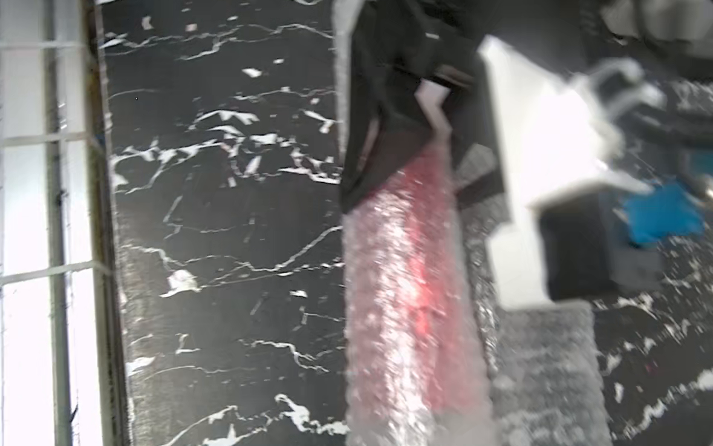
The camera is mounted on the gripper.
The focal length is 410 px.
Comparing how far the point at (274,164) and the point at (395,121) are from the camera, the farther is the point at (274,164).
Between the point at (166,175) and the point at (395,121), the distance is 16.1 centimeters.
The distance of the point at (434,274) from the point at (166,73) is about 21.8 centimeters.
Along the camera's viewing axis, the point at (39,129) is 26.6 centimeters out.
Comparing the point at (166,73) and the point at (434,274), the smaller distance from the camera belongs to the point at (434,274).
Looking through the camera, the point at (166,175) is about 26.3 centimeters away.
The distance between the lens and the point at (251,178) is 26.8 centimeters.
